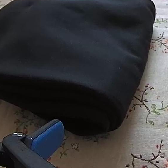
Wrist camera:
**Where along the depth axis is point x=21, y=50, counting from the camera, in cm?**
~23.0 cm.

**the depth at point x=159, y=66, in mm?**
~289 mm.

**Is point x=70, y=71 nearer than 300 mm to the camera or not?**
Yes.

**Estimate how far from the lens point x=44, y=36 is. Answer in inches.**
~9.2 in.

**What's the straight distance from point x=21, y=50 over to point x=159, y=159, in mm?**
~179 mm.

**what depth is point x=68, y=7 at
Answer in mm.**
~273 mm.

